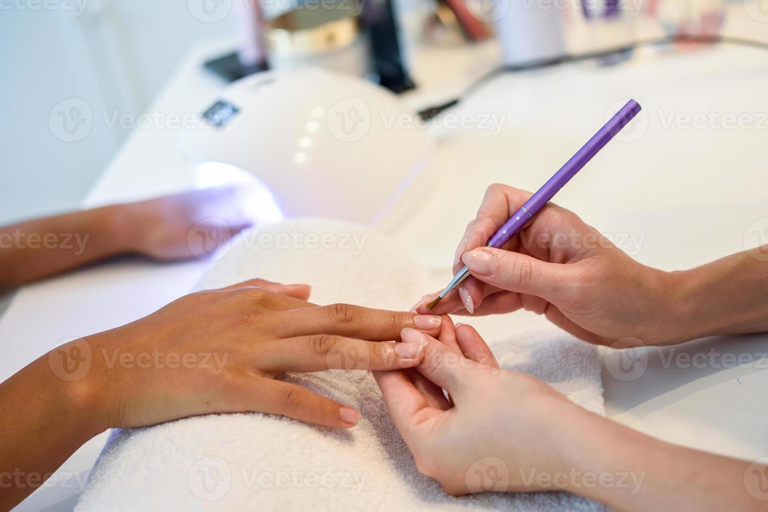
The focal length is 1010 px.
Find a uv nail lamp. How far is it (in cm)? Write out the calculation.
Location: (318, 144)
Edge pixels: (201, 114), (431, 176)
Span in the image = sqrt((431 - 201)^2 + (176 - 114)^2) = 238 px
Actual span: about 16.7 cm
Depth = focal length * actual span / span in the image = 1010 * 16.7 / 238 = 70.9 cm
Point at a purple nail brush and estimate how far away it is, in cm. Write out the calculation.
Location: (551, 187)
Edge pixels: (428, 309), (638, 103)
Span in the image = sqrt((638 - 428)^2 + (309 - 103)^2) = 294 px
Actual span: about 14.8 cm
Depth = focal length * actual span / span in the image = 1010 * 14.8 / 294 = 50.8 cm
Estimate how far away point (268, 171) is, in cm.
68.3
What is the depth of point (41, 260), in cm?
70.4
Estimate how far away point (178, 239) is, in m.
0.708
